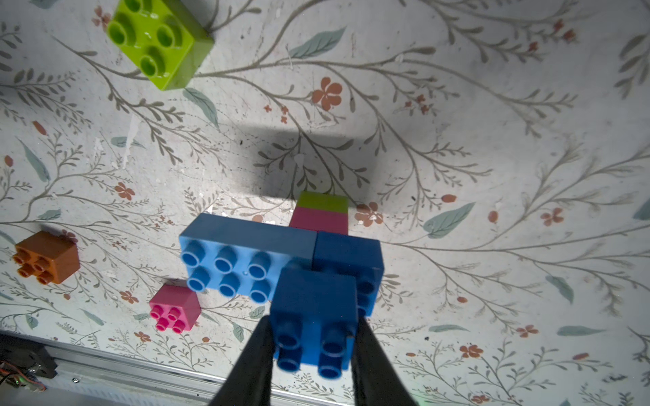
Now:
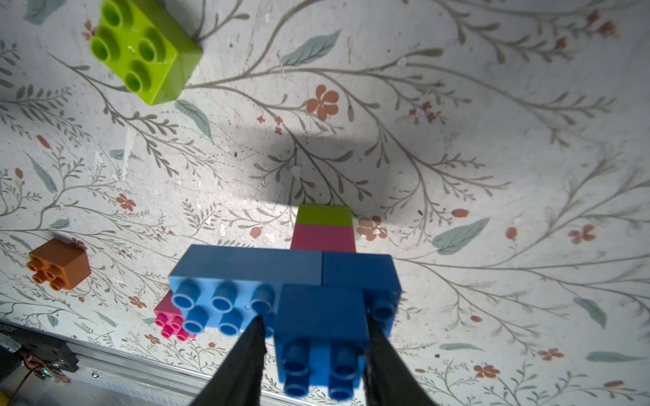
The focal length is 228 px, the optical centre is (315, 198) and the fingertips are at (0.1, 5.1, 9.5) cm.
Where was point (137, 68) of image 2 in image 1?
[153, 53]
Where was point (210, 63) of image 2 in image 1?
[220, 53]
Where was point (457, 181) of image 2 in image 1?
[446, 169]
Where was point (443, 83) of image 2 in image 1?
[435, 79]
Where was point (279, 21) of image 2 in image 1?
[289, 17]
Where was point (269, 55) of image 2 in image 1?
[278, 47]
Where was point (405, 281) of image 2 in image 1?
[398, 265]
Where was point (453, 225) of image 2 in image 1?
[443, 210]
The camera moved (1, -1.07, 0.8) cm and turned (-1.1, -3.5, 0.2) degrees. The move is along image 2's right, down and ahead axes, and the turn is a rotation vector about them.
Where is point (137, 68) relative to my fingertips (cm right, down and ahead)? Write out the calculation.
Match in image 1: (153, 53)
Lens distortion: small
Corrected for the turn = (153, 53) rotated by (1.1, 3.5, -0.2) degrees = (171, 53)
Shift in x = 171 - 137 = 34 px
Pixels from centre = 171 - 315 = -144 px
Depth = (focal length * move right - pixels from centre * move ahead) / shift = (228 * 1 - (-144) * 0.8) / 34 = (228 - (-115.2)) / 34 = 343.2 / 34 = 10.1 cm
Right of the camera ~ -7.9 cm
Down from the camera ~ -5.4 cm
From the fingertips = (right, down, depth) - fingertips = (-7.9, -5.4, 10.1) - (0.1, 5.1, 9.5) = (-8.0, -10.5, 0.6) cm
Between the fingers? no
